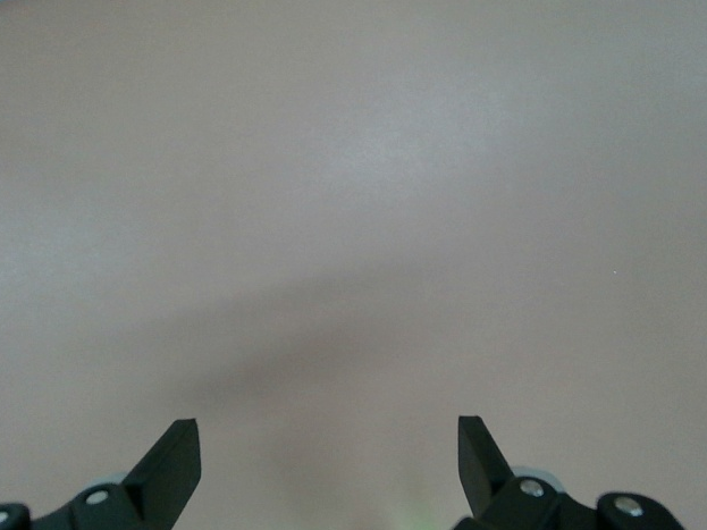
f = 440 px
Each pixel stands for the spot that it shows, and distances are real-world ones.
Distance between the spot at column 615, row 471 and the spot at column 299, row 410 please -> 505mm.
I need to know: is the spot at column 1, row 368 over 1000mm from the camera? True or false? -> False.
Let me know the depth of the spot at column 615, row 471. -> 678mm.
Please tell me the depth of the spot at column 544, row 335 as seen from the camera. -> 653mm.
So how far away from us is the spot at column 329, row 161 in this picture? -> 627mm.
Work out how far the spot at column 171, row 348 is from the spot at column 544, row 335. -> 562mm.
